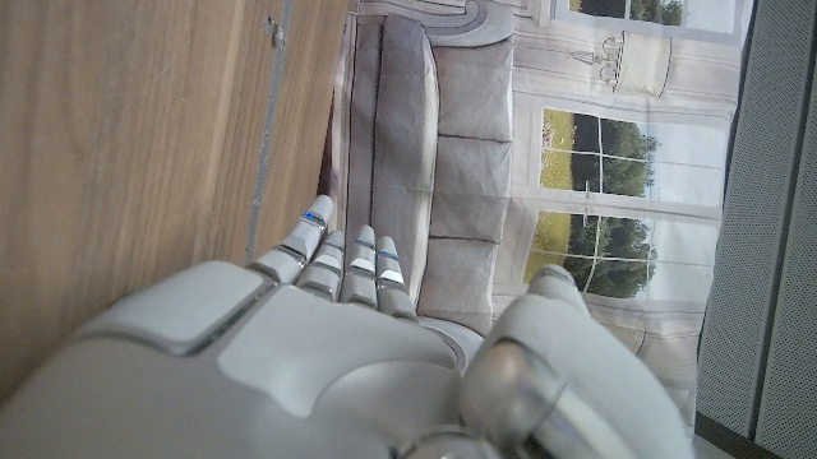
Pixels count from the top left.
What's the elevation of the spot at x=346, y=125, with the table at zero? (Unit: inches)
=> It's 1.3 in up.
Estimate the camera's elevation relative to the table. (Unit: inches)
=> It's 4.8 in up.
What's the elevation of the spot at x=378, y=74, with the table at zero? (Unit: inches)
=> Its height is 3.1 in.
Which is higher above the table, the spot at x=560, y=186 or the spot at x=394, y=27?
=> It's the spot at x=560, y=186.
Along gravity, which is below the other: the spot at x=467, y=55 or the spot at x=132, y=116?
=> The spot at x=132, y=116 is lower.
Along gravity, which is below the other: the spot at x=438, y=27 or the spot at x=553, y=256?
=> The spot at x=438, y=27 is lower.
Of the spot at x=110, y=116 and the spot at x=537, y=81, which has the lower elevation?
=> The spot at x=110, y=116 is lower.
